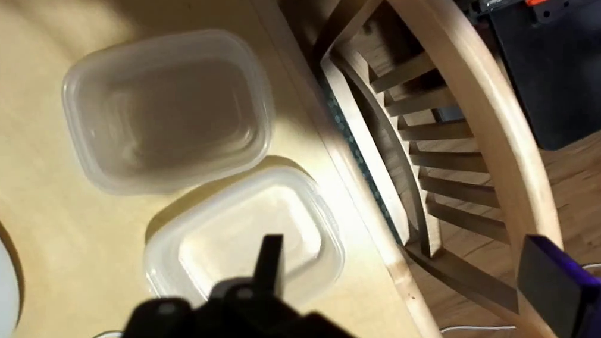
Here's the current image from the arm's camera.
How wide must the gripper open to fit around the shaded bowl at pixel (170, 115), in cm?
21.7
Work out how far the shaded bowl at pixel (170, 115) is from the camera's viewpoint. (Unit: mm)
517
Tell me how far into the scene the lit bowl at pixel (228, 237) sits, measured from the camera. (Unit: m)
0.551
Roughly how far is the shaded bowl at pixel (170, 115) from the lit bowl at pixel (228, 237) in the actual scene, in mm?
163
